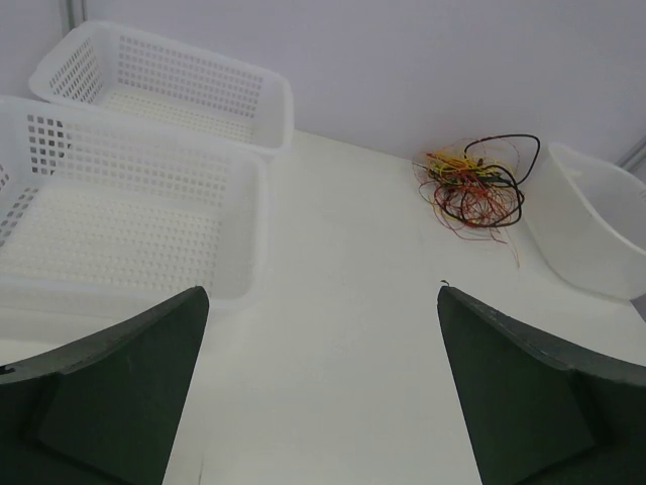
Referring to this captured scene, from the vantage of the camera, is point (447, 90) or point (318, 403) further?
point (447, 90)

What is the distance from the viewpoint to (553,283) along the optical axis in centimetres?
77.6

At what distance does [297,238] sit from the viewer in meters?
0.63

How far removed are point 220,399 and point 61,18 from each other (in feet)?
2.09

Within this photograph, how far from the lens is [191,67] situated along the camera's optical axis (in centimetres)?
72.6

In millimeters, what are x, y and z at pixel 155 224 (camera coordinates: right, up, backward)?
(-218, 43, -563)

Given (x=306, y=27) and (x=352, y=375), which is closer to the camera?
(x=352, y=375)

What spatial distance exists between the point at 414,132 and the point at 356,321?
1.664 ft

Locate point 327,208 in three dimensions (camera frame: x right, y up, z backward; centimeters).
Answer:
(3.1, 8.2, -70.3)

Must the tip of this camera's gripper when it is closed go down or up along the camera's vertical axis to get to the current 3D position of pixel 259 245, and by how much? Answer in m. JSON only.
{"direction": "up", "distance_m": 0.029}

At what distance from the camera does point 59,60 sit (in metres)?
0.57

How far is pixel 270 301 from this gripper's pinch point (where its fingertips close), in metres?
0.39

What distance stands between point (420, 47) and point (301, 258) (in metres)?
0.47

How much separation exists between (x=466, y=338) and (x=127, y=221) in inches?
21.00

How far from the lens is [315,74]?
2.482 ft

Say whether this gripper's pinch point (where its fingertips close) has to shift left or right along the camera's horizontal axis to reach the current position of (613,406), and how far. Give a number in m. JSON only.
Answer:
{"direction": "right", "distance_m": 0.047}

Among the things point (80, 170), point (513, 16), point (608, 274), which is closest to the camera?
point (80, 170)

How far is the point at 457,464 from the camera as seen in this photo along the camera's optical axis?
0.46 metres

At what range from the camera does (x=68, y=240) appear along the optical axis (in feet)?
1.66

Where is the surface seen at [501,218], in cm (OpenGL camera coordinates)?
(41.6, 7.9, -84.1)

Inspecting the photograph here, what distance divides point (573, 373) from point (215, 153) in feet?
1.76

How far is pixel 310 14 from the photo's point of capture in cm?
67.2

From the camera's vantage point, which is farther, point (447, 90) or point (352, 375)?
point (447, 90)

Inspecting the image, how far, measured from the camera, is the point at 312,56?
2.392 ft

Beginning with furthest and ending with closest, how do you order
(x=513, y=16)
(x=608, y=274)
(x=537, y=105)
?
(x=537, y=105), (x=608, y=274), (x=513, y=16)

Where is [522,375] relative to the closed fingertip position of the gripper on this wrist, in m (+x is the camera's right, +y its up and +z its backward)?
(0.048, -0.009, 0.065)

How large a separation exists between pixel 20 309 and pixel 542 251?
2.992 ft
